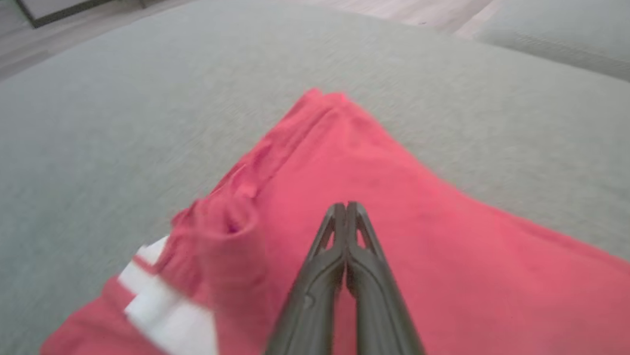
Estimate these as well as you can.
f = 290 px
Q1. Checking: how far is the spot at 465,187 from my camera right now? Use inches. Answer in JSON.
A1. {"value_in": 6}

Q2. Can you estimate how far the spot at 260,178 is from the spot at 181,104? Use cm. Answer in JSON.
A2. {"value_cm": 15}

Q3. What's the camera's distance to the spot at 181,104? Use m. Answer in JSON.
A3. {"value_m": 0.25}

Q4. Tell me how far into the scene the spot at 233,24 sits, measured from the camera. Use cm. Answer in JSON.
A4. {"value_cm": 37}

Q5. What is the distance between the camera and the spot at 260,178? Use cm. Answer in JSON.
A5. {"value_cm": 14}

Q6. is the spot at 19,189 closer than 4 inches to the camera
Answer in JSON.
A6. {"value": false}

